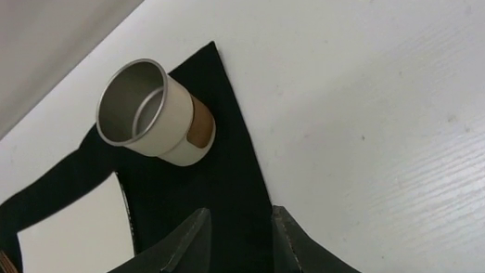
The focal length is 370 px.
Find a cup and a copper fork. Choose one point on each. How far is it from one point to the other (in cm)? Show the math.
Cup: at (150, 96), depth ≈ 34.6 cm
Copper fork: at (7, 267), depth ≈ 50.5 cm
Gap in the image plane ≈ 32.1 cm
Depth gap = 50.5 - 34.6 = 15.9 cm
Distance = √(gap in the image plane² + depth gap²) = √(32.1² + 15.9²) = 35.8 cm
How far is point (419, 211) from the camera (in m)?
0.24
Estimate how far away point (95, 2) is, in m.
0.48
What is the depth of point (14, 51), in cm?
51.3
